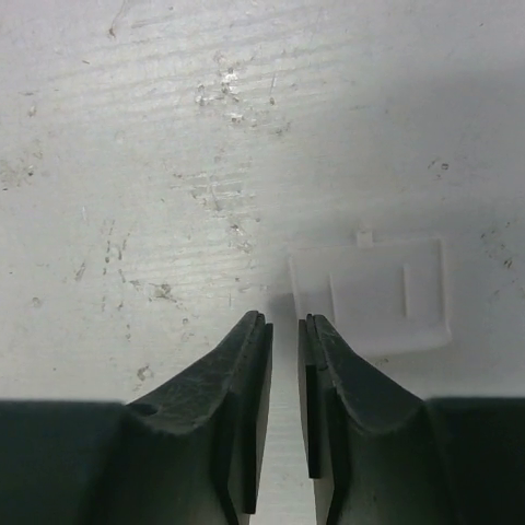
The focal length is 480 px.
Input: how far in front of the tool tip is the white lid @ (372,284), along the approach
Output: 0.012m.
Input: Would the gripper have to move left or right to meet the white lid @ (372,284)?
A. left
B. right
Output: B. right
